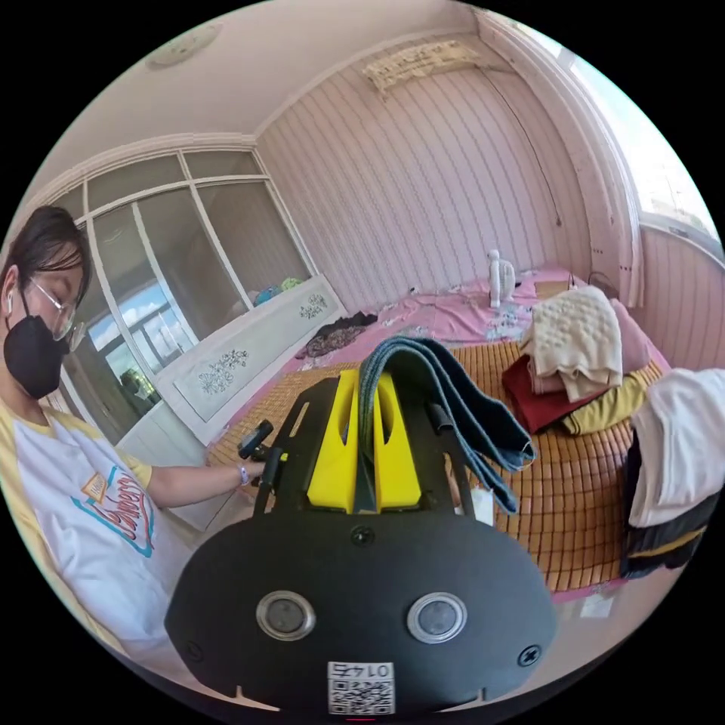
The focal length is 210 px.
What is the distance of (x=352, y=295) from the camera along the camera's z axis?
7.405 feet

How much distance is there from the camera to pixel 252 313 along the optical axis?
1504mm

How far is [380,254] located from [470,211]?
0.910 m

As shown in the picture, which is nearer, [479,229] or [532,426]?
[532,426]

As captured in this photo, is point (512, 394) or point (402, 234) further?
point (402, 234)

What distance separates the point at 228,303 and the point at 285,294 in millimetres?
517

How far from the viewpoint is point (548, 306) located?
0.444m

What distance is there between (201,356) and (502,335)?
174.4 cm

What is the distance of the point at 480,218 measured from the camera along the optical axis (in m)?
1.300

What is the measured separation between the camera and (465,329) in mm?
1002

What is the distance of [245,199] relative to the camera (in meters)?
1.485

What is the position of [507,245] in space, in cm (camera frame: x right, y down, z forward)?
(119.0, -101.5, 133.2)

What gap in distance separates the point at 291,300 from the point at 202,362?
0.957 meters

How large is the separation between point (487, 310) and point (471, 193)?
106.3 centimetres

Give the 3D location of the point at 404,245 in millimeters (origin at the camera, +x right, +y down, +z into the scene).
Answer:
(367, -1120, 1710)

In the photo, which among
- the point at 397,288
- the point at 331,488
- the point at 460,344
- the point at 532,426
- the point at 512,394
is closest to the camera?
the point at 331,488

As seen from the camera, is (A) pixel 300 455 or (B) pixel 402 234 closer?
(A) pixel 300 455

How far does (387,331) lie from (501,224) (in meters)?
1.328

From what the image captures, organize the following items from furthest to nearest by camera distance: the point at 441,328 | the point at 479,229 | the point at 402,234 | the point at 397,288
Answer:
the point at 397,288
the point at 402,234
the point at 479,229
the point at 441,328

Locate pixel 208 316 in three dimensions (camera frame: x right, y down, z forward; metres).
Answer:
(-1.168, -0.392, 1.317)

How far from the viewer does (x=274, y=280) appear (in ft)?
6.121

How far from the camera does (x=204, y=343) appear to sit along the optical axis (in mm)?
1195

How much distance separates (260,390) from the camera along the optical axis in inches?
57.52
